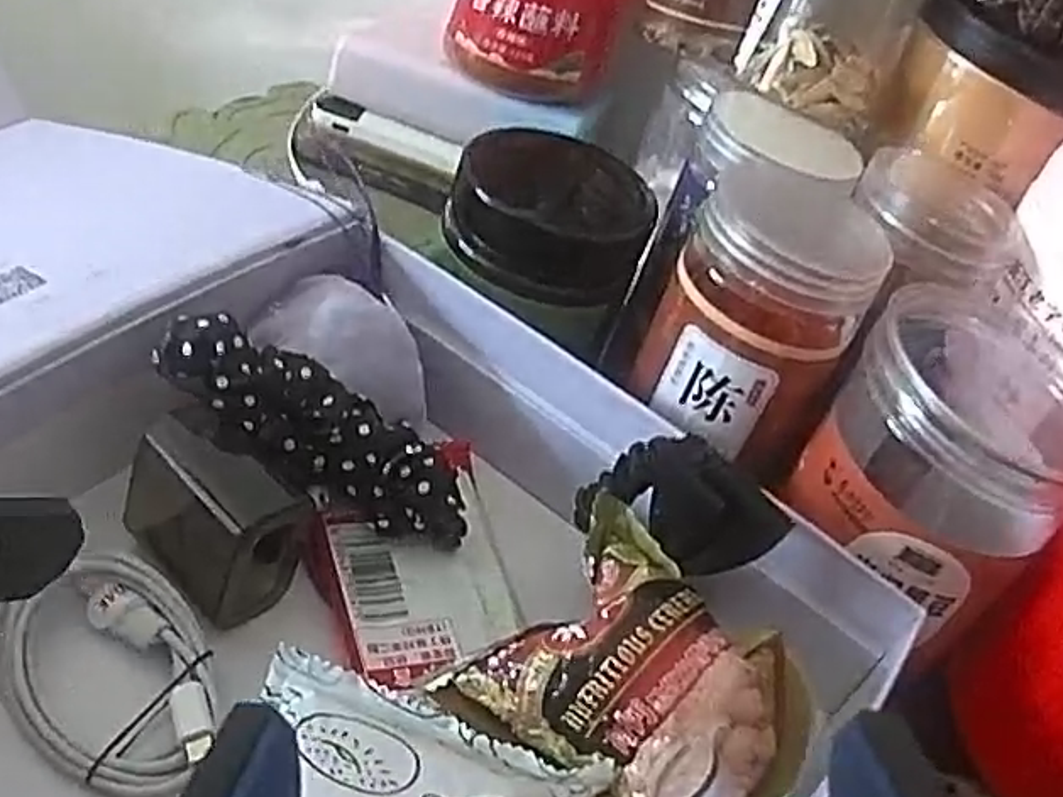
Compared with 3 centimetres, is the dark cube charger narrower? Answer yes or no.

no

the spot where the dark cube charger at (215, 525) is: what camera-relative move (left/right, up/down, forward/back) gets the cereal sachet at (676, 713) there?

left by 11.6 centimetres, up by 4.2 centimetres, forward by 2.0 centimetres

